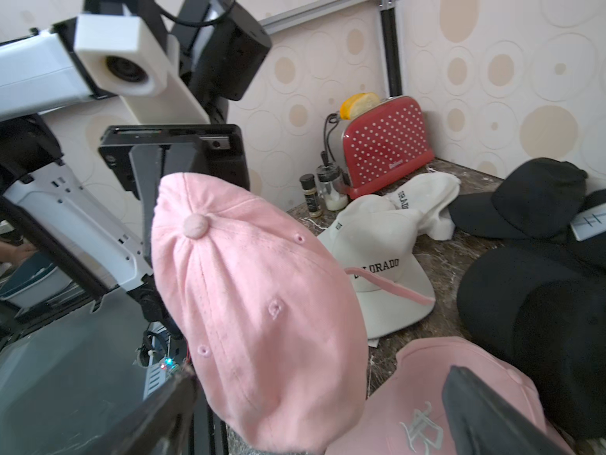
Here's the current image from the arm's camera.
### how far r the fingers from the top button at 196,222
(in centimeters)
The top button at 196,222 is 10.9 centimeters away.

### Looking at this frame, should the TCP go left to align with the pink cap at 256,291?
Yes.

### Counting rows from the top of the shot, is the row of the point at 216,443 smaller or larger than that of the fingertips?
The row number is larger for the point at 216,443.

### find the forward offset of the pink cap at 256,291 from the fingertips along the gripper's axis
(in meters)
Around 0.053 meters to go.

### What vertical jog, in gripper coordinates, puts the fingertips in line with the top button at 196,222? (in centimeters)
Shift 2.5 centimeters up.

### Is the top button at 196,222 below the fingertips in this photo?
No.

